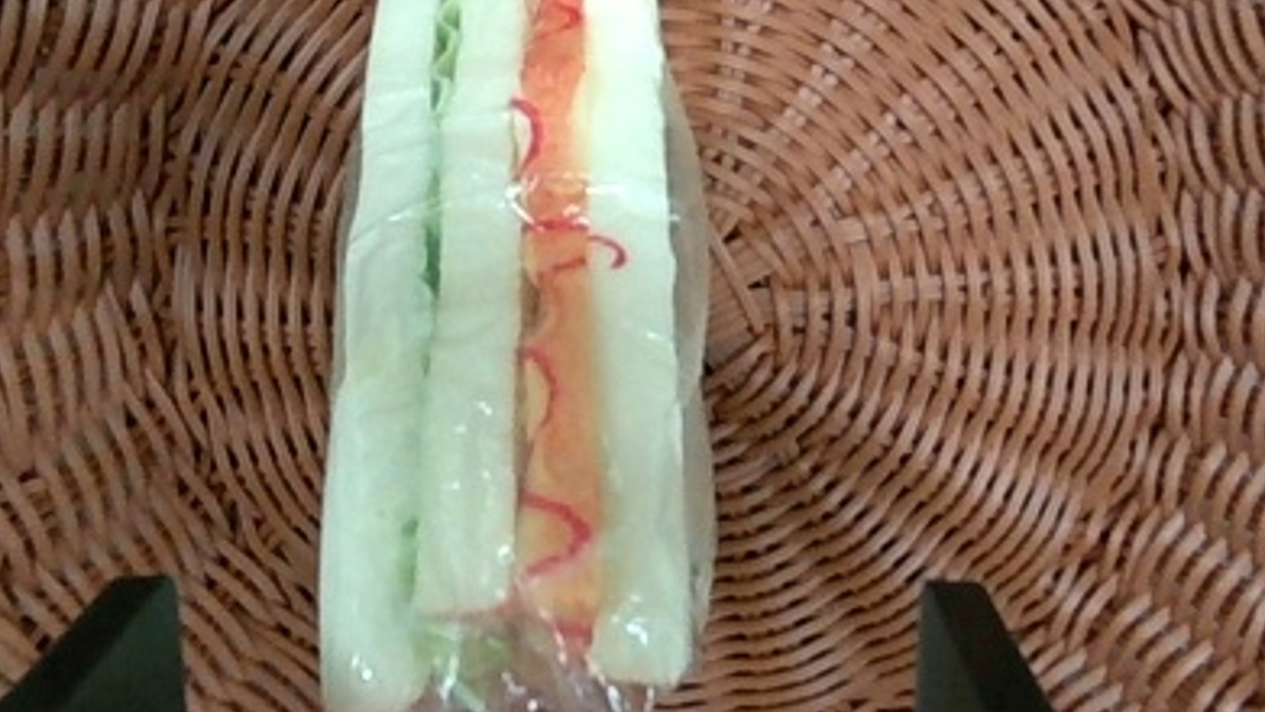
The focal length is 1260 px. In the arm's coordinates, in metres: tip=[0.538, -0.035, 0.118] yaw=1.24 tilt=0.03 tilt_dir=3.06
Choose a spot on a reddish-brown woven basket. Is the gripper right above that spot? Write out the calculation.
Reddish-brown woven basket: pixel (1066, 37)
Going straight down, the gripper lands at: (559, 599)
Error right in the picture ≈ 0.097 m
Error up in the picture ≈ 0.071 m
Picture right, in the arm's axes = (cos(yaw), sin(yaw)) = (cos(1.24), sin(1.24)) = (0.325, 0.946)
Picture up, in the arm's axes = (-sin(yaw), cos(yaw)) = (-0.946, 0.325)
Move = error right · picture right + error up · picture up = 0.097 · (0.325, 0.946) + 0.071 · (-0.946, 0.325) = (-0.036, 0.115) m
New position = tip + move = (0.538, -0.035) + (-0.036, 0.115) = (0.502, 0.080) m
Length of the move = √((-0.036)² + 0.115²) = 0.121 m
Lined up (within 0.02 m)? 0.121 ≥ 0.02, so no
